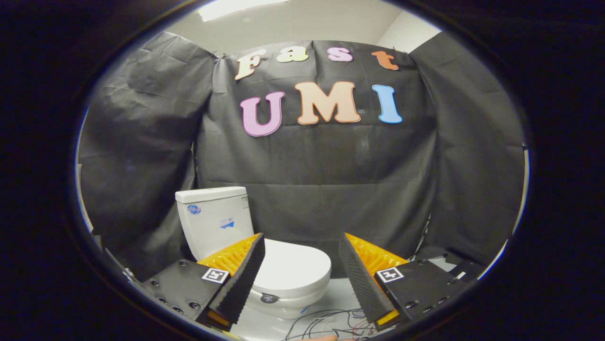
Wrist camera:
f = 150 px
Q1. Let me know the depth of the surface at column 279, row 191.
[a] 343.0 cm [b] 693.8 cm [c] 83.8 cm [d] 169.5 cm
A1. c

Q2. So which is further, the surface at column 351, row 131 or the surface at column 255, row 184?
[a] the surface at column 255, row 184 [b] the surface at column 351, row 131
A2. a

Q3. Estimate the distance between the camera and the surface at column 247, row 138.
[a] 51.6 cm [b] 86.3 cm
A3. b

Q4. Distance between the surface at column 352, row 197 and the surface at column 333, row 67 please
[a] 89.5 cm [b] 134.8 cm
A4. a

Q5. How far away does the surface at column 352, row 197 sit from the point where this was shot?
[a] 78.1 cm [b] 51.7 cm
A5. a

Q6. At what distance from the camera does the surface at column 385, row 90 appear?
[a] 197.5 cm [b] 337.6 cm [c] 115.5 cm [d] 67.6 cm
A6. d

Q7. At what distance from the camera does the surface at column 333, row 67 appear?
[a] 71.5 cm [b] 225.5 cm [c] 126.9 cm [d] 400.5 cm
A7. a

